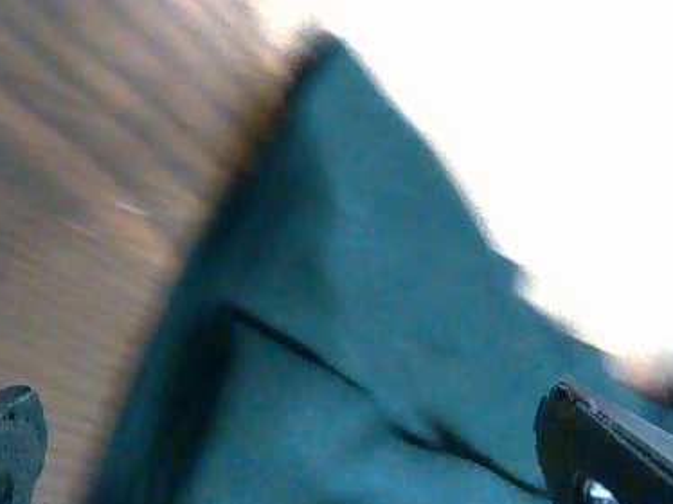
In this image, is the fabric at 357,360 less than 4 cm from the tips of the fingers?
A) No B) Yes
A) No
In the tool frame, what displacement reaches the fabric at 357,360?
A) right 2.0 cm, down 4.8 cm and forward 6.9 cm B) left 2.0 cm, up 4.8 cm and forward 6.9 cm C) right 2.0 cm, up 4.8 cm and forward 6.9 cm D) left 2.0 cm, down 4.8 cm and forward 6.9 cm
A) right 2.0 cm, down 4.8 cm and forward 6.9 cm
